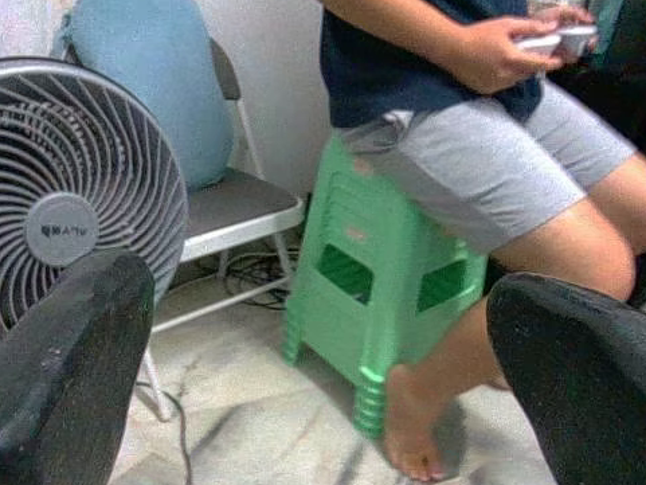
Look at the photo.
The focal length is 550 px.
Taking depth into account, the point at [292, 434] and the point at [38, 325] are 42.1 inches apart.
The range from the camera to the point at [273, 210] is 43.3 inches.
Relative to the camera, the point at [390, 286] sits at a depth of 38.8 inches.
